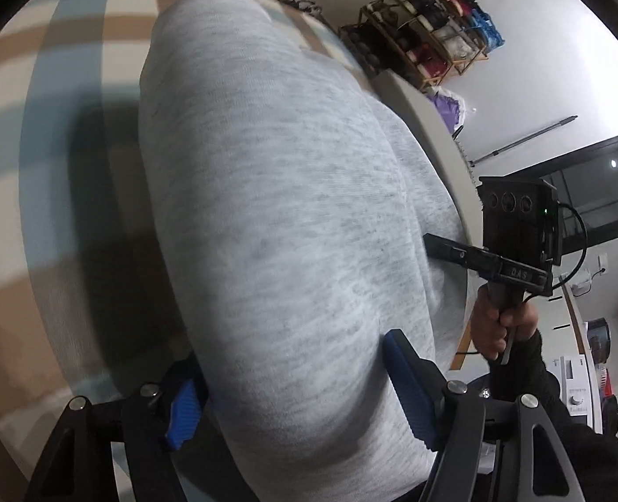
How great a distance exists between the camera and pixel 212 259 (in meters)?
0.076

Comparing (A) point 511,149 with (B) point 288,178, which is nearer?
(B) point 288,178

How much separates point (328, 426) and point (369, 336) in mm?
38

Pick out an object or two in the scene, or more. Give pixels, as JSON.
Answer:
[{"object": "checked bedcover", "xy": [38, 150]}]

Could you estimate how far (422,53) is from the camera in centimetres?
103.8

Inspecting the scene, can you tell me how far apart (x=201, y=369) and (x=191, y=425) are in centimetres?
2.1

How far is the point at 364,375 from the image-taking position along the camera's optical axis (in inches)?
3.75

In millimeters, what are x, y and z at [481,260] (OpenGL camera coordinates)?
(139, -6, -190)

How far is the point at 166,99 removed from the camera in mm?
80

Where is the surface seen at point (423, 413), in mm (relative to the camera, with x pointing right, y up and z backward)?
(36, -50, -69)

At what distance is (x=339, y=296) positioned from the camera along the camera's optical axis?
0.094 meters

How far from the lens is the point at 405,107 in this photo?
397 millimetres

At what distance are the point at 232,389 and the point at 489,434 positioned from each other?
8.5 centimetres

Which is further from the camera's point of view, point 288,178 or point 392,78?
point 392,78

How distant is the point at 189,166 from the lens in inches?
3.06

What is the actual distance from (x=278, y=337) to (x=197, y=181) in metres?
0.054

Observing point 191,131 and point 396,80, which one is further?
point 396,80

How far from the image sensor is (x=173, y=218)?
79 mm
